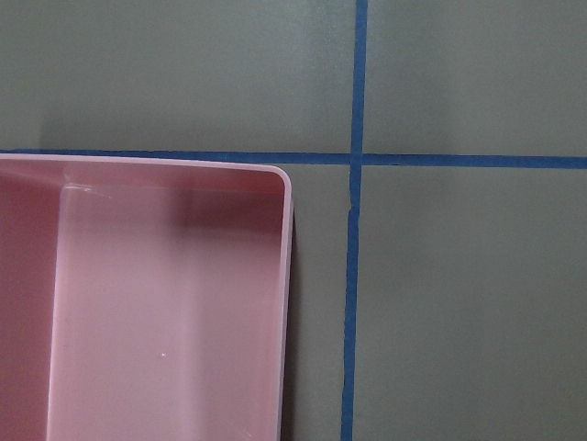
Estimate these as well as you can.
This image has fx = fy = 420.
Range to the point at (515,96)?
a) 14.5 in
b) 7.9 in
a
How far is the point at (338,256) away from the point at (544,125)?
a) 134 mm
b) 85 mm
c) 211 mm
c
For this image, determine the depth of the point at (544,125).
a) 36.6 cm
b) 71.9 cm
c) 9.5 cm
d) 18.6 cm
a
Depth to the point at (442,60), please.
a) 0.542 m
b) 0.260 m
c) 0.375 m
c
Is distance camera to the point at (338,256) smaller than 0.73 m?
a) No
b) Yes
b
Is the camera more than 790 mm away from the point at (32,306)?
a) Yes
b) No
b
